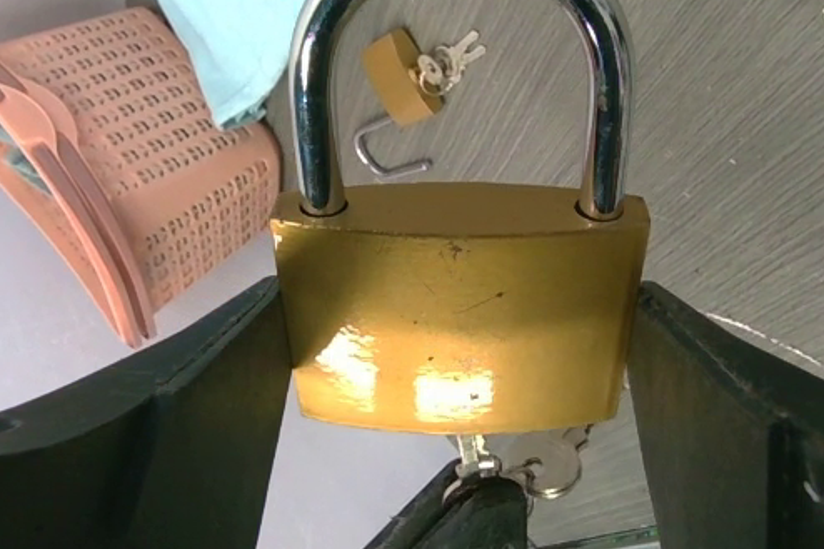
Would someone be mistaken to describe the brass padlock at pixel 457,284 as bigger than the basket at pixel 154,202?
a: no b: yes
b: yes
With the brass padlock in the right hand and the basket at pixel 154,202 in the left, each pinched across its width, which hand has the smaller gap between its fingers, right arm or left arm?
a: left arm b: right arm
b: right arm
